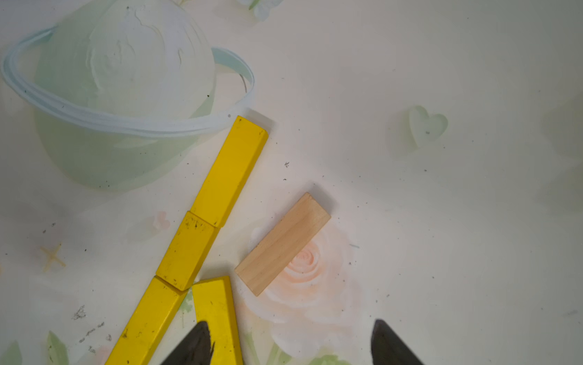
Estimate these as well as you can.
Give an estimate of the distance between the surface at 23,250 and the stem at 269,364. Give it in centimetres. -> The actual distance between the surface at 23,250 and the stem at 269,364 is close to 27.1 cm.
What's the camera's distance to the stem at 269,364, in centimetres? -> The stem at 269,364 is at a depth of 20.4 cm.
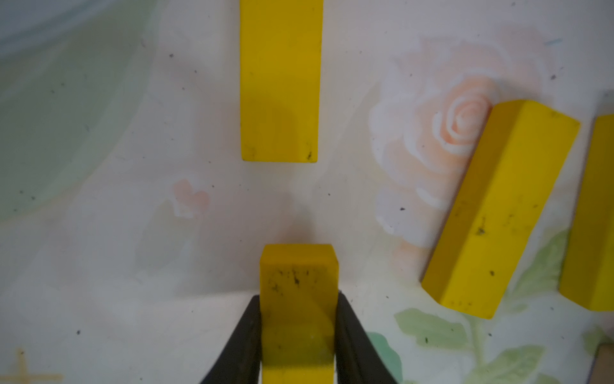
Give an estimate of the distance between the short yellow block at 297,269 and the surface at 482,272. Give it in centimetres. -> The actual distance between the short yellow block at 297,269 and the surface at 482,272 is close to 8.5 cm.
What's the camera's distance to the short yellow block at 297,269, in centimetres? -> The short yellow block at 297,269 is at a depth of 8.1 cm.
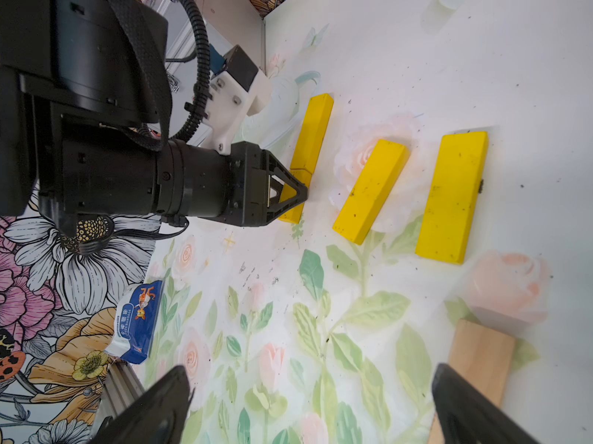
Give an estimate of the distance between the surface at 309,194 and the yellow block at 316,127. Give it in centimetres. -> The actual distance between the surface at 309,194 and the yellow block at 316,127 is close to 7.5 cm.
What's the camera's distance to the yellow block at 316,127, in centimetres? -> The yellow block at 316,127 is at a depth of 30.3 cm.
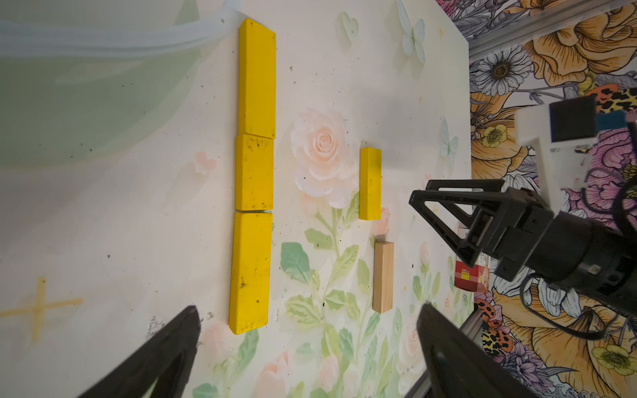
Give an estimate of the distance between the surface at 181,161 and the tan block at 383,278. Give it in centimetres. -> The actual distance between the surface at 181,161 and the tan block at 383,278 is close to 27.3 cm.
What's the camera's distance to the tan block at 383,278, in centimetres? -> The tan block at 383,278 is at a depth of 30.4 cm.
